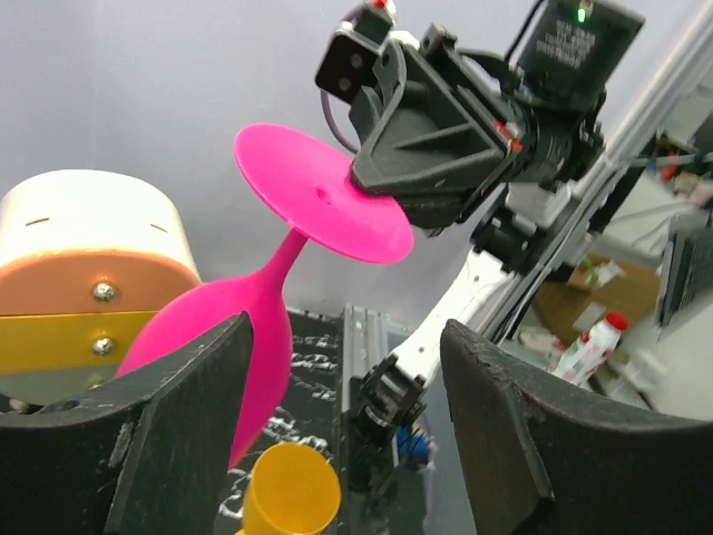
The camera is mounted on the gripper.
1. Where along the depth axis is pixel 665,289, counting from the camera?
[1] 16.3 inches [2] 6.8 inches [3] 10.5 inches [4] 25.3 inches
4
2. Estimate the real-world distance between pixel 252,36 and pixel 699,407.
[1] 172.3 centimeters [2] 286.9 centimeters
2
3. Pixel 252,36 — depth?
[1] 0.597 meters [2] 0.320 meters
1
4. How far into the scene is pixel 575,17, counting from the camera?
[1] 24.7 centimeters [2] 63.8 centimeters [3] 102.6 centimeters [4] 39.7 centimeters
1
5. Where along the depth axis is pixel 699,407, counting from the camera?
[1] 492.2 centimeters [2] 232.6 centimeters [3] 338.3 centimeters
2
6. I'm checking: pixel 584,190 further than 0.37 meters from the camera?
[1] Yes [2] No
1
